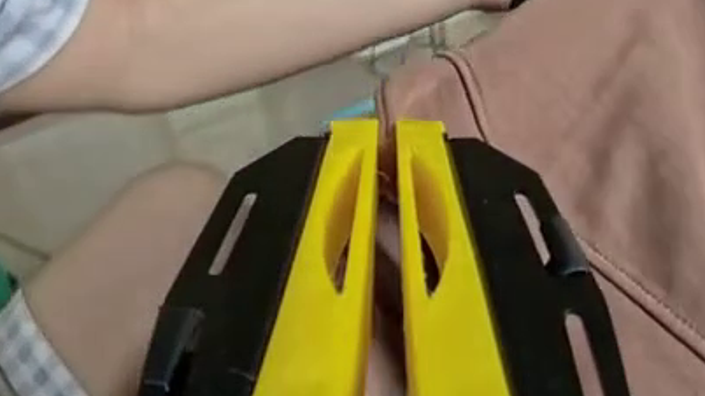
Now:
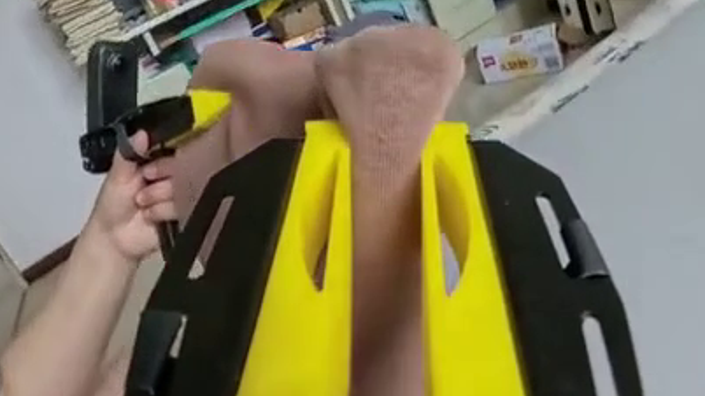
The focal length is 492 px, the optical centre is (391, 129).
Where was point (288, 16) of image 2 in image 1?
out of view
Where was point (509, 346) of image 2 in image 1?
moved
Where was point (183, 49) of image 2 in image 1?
out of view
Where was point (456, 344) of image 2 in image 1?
moved
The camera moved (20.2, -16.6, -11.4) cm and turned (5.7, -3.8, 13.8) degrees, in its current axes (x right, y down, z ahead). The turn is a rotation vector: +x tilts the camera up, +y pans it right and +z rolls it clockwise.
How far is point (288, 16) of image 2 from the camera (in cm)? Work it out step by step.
Match in image 1: out of view, so can't triangulate
Depth ≈ 259.4 cm
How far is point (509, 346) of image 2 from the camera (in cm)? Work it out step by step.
Match in image 1: it moved, so can't triangulate
Depth ≈ 6.7 cm
